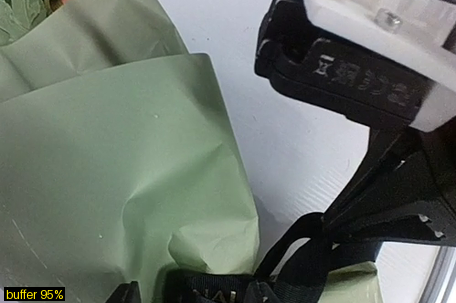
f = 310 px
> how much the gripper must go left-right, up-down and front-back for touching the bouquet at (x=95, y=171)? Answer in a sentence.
Relative to the jaws and in their own frame, the bouquet at (x=95, y=171) is 1.4in left, 1.2in up and 1.1in forward.
